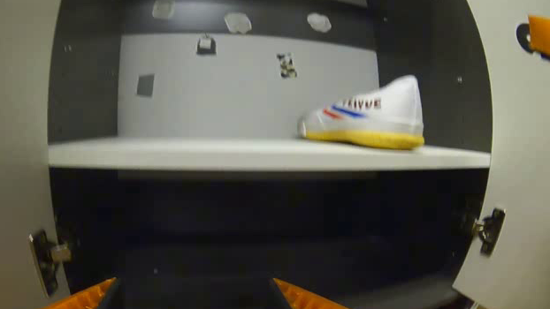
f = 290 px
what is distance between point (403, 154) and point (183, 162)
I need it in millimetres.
200
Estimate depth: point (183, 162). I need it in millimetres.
204
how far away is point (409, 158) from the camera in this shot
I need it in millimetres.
255
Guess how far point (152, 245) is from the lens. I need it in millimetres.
413
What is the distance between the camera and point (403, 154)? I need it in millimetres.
253
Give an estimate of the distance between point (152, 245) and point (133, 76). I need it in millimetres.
330
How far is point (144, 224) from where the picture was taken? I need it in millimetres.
439
